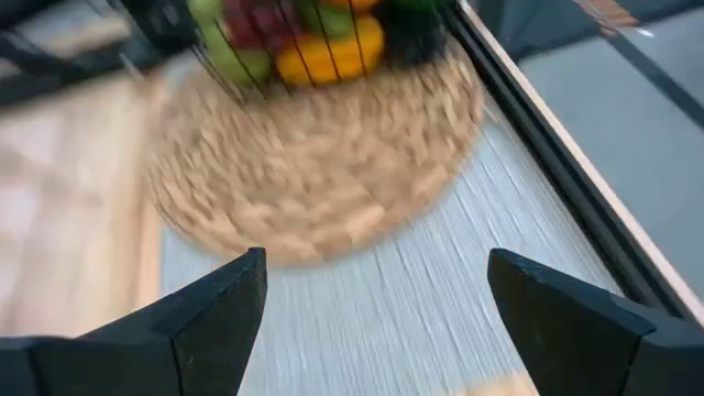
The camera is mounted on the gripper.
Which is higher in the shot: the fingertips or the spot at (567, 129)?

the spot at (567, 129)

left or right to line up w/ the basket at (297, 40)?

left

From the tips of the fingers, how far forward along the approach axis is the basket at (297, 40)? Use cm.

approximately 26.6 centimetres

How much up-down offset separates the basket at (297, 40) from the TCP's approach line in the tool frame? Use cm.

up 7.9 centimetres

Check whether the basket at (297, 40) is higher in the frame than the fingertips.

yes

